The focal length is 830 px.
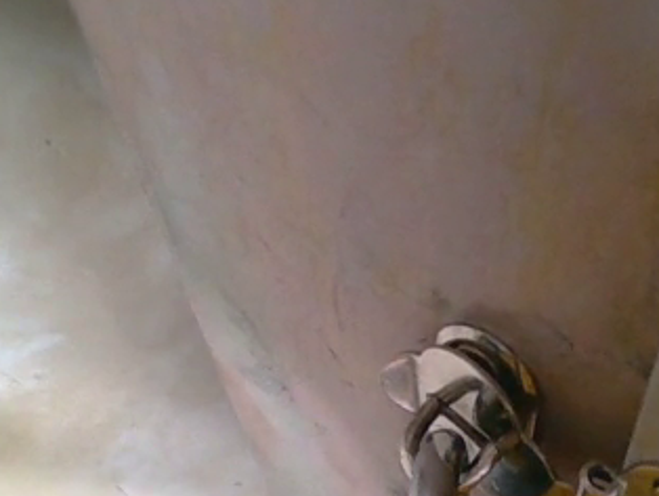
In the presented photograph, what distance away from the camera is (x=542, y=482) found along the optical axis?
81 mm

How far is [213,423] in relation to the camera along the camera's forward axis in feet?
0.705

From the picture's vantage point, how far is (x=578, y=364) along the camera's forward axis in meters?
0.075

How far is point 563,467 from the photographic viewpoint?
0.085m

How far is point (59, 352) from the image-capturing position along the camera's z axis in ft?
0.553

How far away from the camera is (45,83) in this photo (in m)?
0.136

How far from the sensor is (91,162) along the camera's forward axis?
0.489ft

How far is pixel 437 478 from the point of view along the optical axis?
7.4cm
